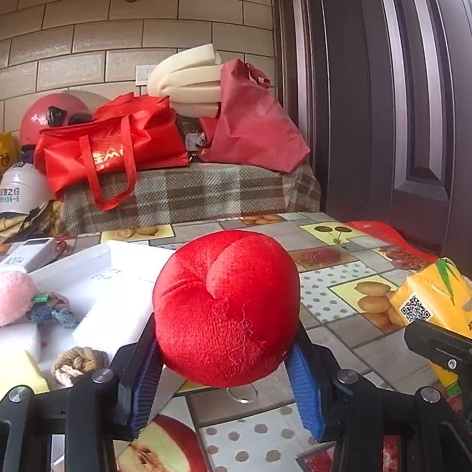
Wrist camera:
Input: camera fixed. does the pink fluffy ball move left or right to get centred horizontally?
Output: right
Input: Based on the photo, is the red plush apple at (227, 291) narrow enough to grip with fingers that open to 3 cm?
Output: No
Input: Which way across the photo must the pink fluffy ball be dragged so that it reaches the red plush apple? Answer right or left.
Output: right
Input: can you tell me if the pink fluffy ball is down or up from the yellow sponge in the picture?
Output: up
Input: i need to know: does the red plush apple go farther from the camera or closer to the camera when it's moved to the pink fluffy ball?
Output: farther
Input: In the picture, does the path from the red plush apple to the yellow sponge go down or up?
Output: down
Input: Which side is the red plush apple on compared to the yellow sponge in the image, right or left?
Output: right
